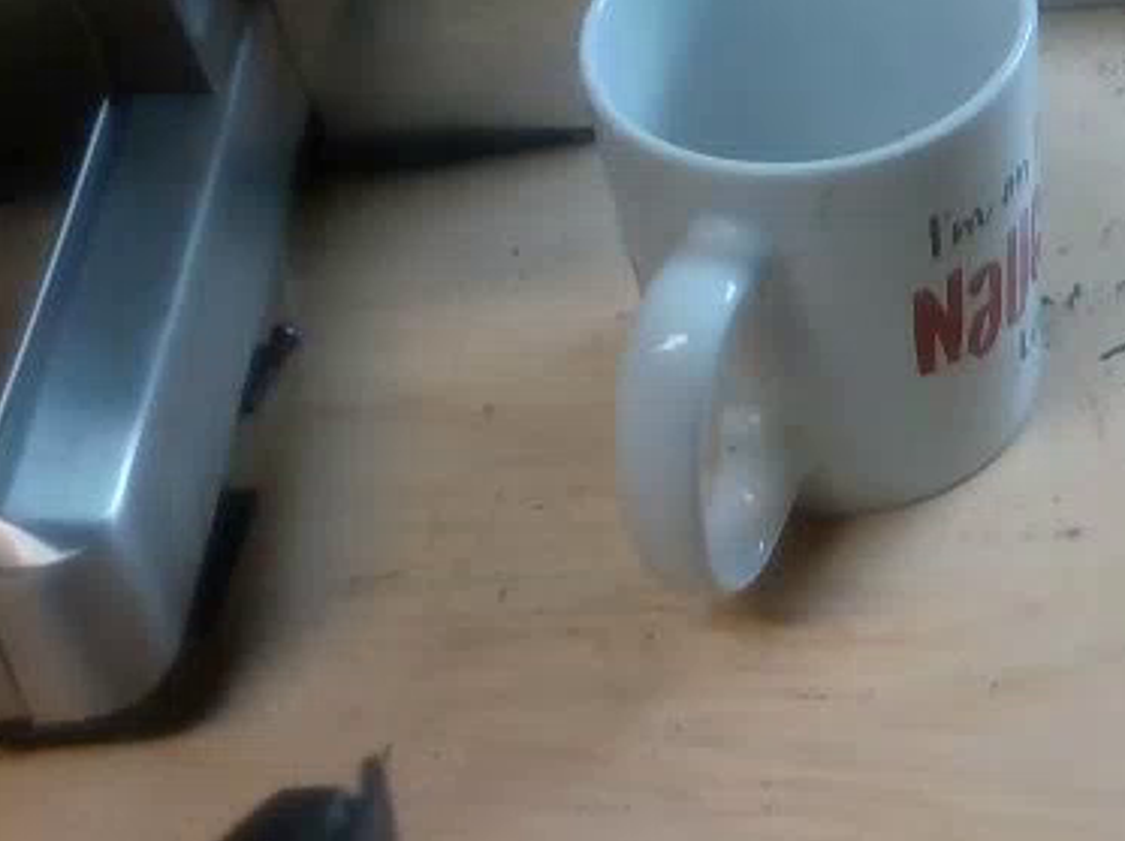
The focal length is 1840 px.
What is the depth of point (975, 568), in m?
0.376
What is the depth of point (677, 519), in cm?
32.3
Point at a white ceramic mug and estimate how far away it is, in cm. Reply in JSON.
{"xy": [812, 55], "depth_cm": 38.1}
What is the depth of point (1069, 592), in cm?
37.0
